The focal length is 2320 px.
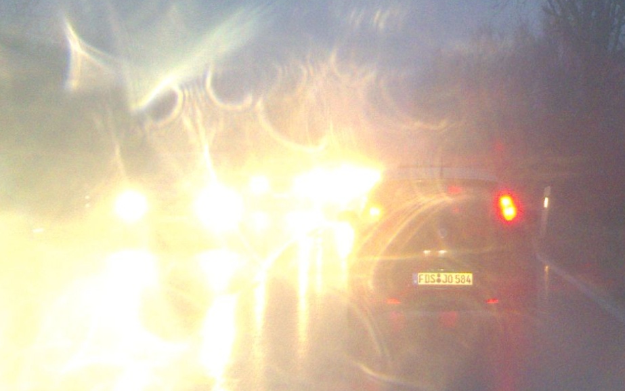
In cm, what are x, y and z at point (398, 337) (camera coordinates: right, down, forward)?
(71, 117, 1922)

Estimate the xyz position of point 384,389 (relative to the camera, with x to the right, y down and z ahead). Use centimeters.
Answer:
(59, 159, 1914)

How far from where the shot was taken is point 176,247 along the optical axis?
41.3 meters

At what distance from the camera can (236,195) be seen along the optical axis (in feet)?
137

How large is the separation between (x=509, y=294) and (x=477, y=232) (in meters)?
0.58

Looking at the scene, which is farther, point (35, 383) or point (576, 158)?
point (576, 158)

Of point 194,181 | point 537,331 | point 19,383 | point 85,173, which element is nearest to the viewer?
point 19,383

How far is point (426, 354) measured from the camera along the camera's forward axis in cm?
1921

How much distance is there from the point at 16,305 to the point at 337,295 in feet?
9.99

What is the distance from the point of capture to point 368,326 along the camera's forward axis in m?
19.2

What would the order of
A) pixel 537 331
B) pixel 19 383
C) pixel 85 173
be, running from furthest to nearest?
1. pixel 85 173
2. pixel 537 331
3. pixel 19 383

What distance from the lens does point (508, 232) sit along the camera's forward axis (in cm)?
1919

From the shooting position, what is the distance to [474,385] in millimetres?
19190

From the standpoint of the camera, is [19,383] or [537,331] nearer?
[19,383]

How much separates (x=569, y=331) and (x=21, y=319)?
4.65m

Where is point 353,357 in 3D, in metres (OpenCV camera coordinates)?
(0.33, 1.32, 19.10)

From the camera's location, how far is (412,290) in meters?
19.2

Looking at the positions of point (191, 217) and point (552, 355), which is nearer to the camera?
point (552, 355)

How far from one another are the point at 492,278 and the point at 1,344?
4375 millimetres

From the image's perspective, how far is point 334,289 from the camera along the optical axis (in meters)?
19.3

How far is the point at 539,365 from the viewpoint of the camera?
62.7 ft

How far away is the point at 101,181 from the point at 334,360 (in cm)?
2789

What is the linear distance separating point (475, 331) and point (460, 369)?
0.35 m
